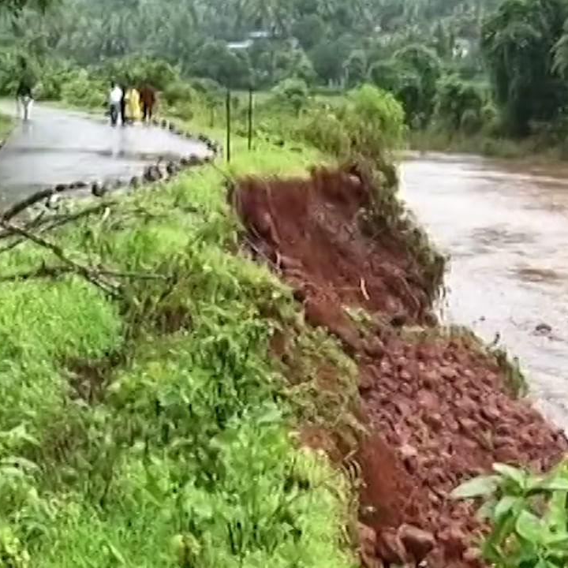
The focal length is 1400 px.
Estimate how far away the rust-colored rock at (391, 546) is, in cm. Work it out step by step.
Endpoints: (391, 529), (391, 567)
Real span: about 20.1 cm
Span in the image = 567 - 529 = 38 px
Depth = focal length * real span / span in the image = 1400 * 20.1 / 38 = 740.5 cm
